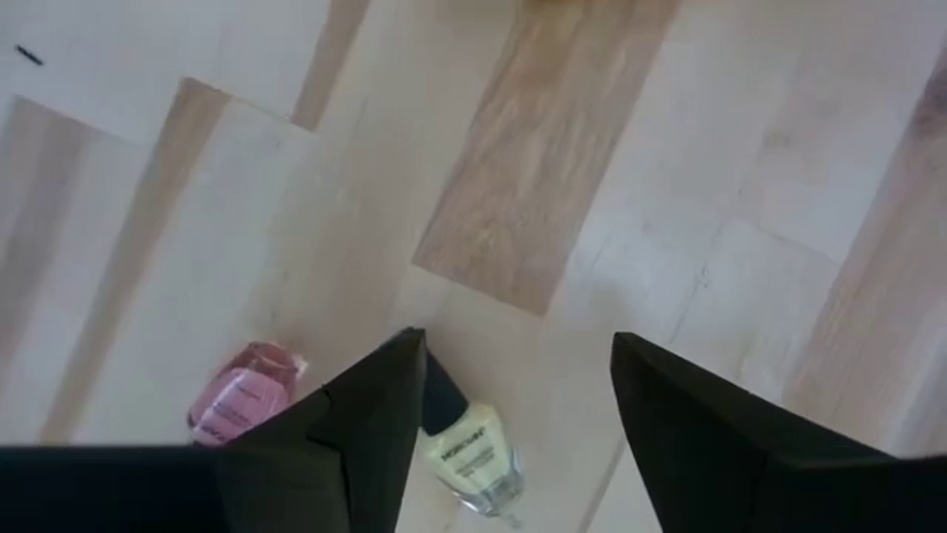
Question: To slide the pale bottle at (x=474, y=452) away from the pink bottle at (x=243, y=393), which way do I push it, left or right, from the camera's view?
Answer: right

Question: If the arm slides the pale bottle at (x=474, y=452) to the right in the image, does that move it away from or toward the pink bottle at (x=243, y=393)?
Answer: away from

